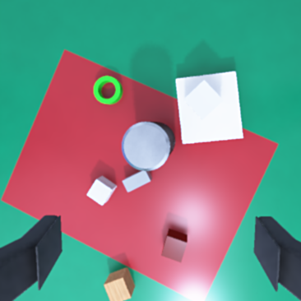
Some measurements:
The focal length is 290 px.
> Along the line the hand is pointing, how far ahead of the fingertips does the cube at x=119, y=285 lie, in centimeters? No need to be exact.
Only counting the approach direction, the cube at x=119, y=285 is forward of the fingertip plane by 31 cm.
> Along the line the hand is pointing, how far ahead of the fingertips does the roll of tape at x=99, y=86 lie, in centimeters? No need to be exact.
Only counting the approach direction, the roll of tape at x=99, y=86 is forward of the fingertip plane by 38 cm.
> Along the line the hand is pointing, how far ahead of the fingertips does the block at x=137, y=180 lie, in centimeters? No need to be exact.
Only counting the approach direction, the block at x=137, y=180 is forward of the fingertip plane by 34 cm.
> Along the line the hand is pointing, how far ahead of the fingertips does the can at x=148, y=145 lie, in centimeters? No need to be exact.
Only counting the approach direction, the can at x=148, y=145 is forward of the fingertip plane by 25 cm.
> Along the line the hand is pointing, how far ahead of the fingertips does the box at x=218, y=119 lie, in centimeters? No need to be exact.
Only counting the approach direction, the box at x=218, y=119 is forward of the fingertip plane by 34 cm.
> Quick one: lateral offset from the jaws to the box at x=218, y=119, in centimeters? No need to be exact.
The side offset from the fingertips to the box at x=218, y=119 works out to 10 cm right.
